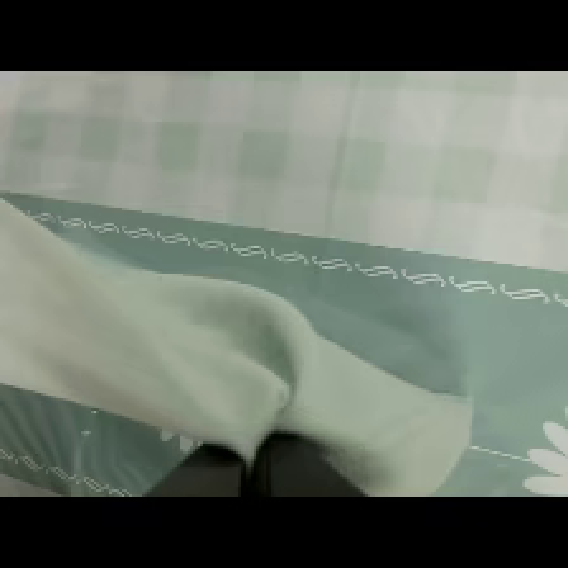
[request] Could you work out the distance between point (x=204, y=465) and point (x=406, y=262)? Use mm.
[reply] 325mm
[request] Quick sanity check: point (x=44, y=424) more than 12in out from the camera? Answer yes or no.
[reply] Yes
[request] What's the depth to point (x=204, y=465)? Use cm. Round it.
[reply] 15cm
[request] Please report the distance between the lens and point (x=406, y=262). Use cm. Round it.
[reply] 44cm
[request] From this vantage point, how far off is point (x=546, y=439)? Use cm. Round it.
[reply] 40cm
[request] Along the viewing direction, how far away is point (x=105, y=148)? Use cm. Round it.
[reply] 52cm
